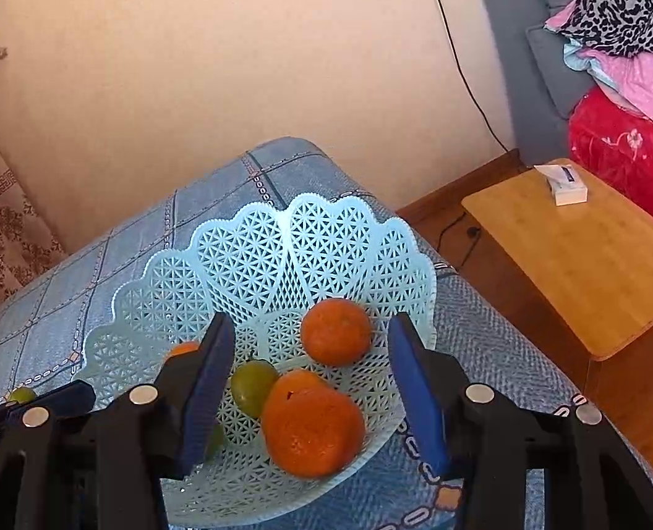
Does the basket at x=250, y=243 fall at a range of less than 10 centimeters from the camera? no
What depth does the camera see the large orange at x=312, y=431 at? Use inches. 5.0 inches
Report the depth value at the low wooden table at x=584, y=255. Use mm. 694 millimeters
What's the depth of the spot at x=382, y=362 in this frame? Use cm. 19.1 centimeters
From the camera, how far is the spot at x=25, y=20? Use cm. 67.0 centimeters
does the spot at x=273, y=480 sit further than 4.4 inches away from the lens yes
